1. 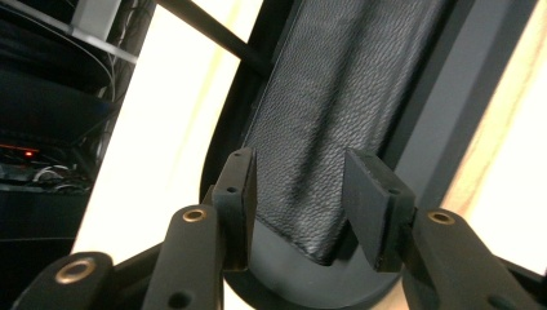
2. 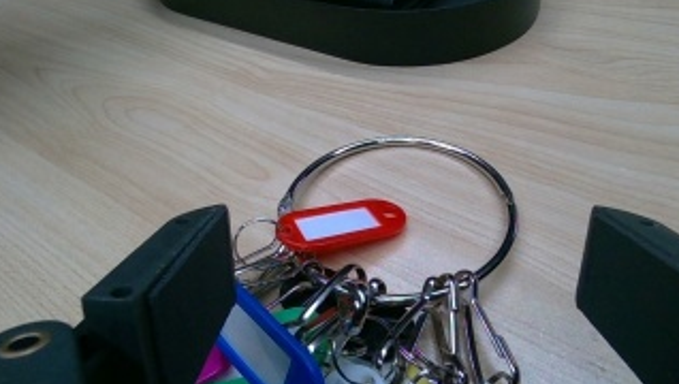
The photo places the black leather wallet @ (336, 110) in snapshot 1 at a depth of 6.6 inches.
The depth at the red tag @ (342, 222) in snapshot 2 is 6.3 inches.
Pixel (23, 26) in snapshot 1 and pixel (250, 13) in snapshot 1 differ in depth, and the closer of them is pixel (250, 13) in snapshot 1.
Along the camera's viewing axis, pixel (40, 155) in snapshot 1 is 54.4 inches out.
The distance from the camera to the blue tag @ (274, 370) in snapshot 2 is 4.4 inches.
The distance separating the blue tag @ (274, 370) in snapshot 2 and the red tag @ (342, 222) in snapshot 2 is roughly 2.4 inches.
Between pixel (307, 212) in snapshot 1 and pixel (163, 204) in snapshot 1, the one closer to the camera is pixel (307, 212) in snapshot 1.
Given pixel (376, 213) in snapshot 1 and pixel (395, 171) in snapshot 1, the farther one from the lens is pixel (395, 171) in snapshot 1.
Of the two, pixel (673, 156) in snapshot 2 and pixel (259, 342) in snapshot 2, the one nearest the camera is pixel (259, 342) in snapshot 2.
